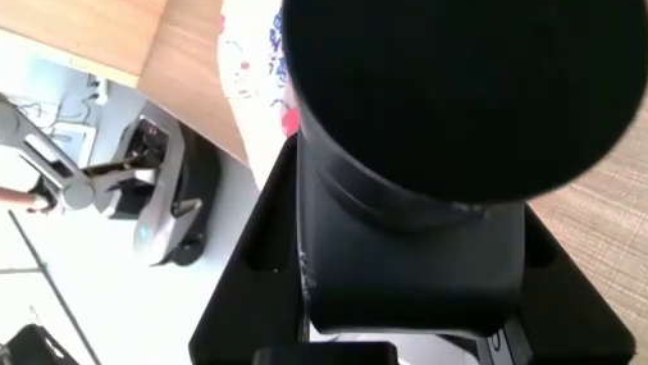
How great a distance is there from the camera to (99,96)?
248.9 centimetres

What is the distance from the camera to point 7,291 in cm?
266.2

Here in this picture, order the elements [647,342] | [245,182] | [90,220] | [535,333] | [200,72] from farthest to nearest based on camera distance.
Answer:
[90,220]
[245,182]
[200,72]
[647,342]
[535,333]

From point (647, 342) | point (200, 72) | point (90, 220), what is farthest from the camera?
point (90, 220)

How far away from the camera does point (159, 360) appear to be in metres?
1.933

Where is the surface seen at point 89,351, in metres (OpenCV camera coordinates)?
(-1.292, 0.931, 2.388)

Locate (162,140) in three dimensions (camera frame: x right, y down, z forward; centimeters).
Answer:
(-63.3, -16.7, 166.0)

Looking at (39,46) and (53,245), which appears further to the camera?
(53,245)

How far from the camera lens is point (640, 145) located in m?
0.290

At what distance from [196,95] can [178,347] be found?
1525 mm

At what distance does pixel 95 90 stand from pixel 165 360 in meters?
1.586

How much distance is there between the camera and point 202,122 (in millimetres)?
622

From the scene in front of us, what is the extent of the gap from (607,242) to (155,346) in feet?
6.737

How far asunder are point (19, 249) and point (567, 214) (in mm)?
3469

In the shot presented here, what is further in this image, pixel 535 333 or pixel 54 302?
pixel 54 302

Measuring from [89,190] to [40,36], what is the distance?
97.8 centimetres

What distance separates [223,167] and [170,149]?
222mm

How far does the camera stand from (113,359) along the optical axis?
86.86 inches

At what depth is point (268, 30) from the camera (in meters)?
0.490

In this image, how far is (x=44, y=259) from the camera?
2.943 meters

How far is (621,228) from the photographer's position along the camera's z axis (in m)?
0.297

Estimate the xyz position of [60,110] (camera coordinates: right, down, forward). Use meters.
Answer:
(-1.627, -0.447, 2.627)

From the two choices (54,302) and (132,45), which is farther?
(54,302)
